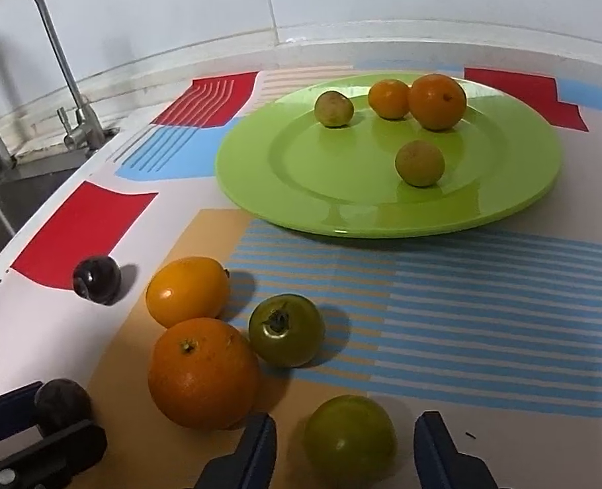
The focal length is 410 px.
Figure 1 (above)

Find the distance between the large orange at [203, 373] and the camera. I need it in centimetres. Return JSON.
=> {"answer_cm": 12.2}
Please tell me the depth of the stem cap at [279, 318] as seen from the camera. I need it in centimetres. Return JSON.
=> {"answer_cm": 13.7}
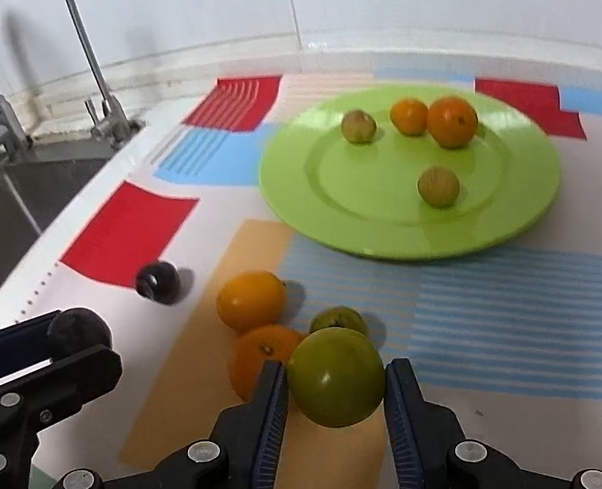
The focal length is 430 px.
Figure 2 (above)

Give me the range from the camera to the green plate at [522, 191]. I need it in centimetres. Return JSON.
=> {"answer_cm": 24.4}
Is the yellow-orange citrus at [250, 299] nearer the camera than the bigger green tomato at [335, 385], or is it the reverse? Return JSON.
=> {"answer": "bigger green tomato"}
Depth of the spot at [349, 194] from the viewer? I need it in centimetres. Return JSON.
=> {"answer_cm": 28.9}
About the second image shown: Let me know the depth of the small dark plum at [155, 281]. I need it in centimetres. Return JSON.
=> {"answer_cm": 24.1}
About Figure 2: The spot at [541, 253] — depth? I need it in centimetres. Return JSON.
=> {"answer_cm": 22.4}
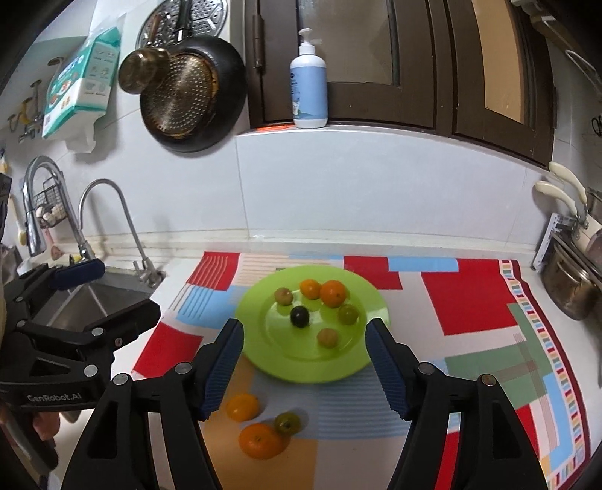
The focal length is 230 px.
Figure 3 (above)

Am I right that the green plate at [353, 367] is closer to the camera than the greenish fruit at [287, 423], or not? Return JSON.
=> {"answer": false}
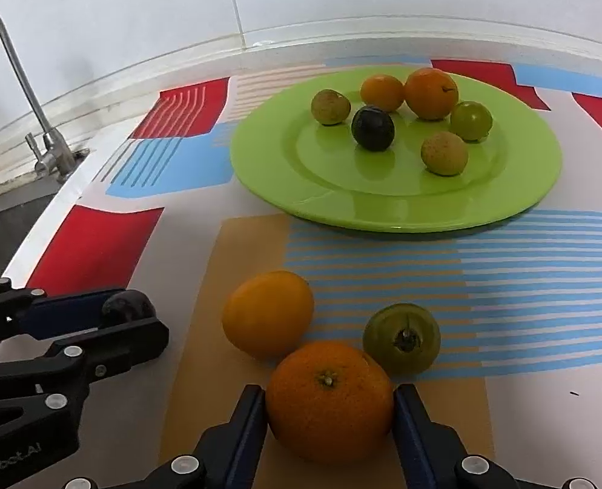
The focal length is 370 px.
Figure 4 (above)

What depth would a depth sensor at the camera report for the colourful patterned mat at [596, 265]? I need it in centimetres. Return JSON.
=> {"answer_cm": 14.6}
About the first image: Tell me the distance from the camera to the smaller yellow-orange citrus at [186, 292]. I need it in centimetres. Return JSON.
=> {"answer_cm": 16.1}
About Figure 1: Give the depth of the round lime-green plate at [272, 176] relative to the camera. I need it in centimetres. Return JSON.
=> {"answer_cm": 23.9}
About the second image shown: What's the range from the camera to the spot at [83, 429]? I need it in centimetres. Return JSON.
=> {"answer_cm": 19.6}
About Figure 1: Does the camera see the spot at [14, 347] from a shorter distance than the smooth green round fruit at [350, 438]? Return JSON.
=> {"answer": false}
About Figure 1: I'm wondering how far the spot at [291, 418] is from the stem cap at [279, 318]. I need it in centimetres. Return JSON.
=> {"answer_cm": 3.6}
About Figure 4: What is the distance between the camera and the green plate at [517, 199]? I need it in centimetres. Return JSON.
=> {"answer_cm": 16.4}
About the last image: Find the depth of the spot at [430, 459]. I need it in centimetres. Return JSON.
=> {"answer_cm": 6.8}
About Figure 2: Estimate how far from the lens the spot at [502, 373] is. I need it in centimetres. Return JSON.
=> {"answer_cm": 17.8}
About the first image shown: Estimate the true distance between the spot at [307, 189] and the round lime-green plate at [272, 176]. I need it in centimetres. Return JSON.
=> {"answer_cm": 2.4}
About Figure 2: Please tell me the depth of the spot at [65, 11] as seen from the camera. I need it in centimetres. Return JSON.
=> {"answer_cm": 47.4}
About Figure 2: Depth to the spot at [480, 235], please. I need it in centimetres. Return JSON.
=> {"answer_cm": 22.1}
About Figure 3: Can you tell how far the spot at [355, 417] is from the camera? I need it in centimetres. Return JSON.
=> {"answer_cm": 20.5}
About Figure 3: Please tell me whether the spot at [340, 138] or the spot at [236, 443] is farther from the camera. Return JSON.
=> {"answer": "spot at [340, 138]"}
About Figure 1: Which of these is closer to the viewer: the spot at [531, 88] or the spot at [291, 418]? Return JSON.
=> {"answer": "spot at [291, 418]"}
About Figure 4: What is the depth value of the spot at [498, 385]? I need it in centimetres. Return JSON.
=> {"answer_cm": 11.8}
